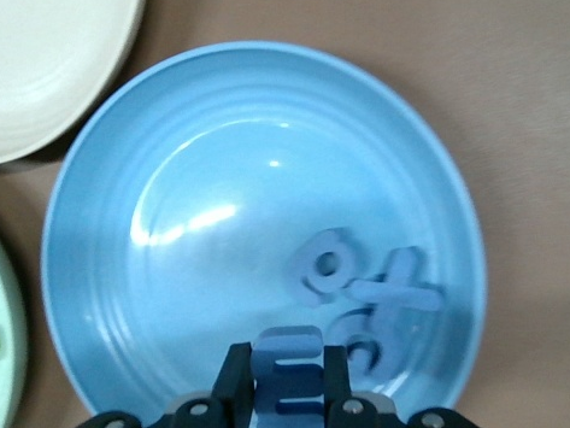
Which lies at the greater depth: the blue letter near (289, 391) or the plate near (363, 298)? the plate
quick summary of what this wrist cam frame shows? A black gripper holds a blue piece over a round blue plate with a few more blue letter-like pieces on it, with parts of a white and a green plate at the left edge.
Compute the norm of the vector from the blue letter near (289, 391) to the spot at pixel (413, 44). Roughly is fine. 15 centimetres
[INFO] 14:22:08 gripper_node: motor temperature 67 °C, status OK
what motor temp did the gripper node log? The gripper node logged a motor temperature of 67 °C.
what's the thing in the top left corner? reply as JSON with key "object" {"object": "white plate"}
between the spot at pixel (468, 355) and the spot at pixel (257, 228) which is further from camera the spot at pixel (257, 228)
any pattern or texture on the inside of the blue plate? It has faint concentric rings and a glossy finish.
